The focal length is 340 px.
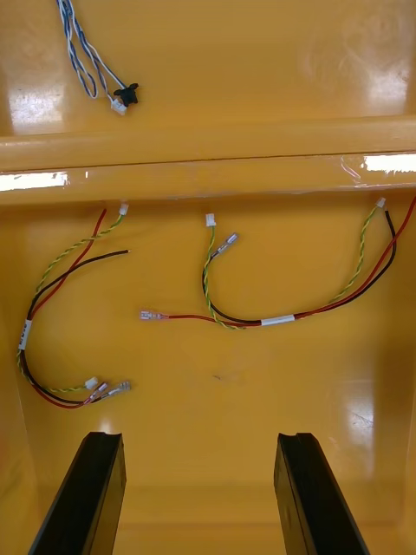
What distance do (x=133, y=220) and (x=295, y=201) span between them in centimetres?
10.7

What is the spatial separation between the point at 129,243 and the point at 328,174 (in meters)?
0.13

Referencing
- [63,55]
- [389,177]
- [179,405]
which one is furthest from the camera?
[179,405]

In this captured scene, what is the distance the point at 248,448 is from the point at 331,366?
0.09 meters

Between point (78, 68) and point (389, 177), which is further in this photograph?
point (78, 68)

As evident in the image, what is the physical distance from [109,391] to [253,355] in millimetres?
110

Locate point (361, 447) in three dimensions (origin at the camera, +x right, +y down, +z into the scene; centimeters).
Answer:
(12.7, 13.3, 26.6)

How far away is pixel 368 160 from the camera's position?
15.5 centimetres

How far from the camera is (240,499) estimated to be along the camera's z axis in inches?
11.02

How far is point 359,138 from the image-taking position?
0.15m

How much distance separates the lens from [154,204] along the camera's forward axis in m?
0.22

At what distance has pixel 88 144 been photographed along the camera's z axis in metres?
0.16

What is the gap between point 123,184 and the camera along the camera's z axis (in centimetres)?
16.0

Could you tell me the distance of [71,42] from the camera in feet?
0.65

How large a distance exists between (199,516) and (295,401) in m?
0.13

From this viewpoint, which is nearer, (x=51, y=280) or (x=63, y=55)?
(x=63, y=55)

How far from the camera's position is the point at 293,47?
200 millimetres

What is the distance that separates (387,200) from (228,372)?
0.16m

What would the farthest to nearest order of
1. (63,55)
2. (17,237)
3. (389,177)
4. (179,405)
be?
(179,405) → (17,237) → (63,55) → (389,177)

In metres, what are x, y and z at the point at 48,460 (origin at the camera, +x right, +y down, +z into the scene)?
(-0.123, 0.149, 0.274)

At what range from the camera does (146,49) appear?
0.660 ft

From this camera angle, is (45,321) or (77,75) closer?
(77,75)

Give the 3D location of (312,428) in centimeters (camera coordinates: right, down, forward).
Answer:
(8.6, 11.7, 26.3)
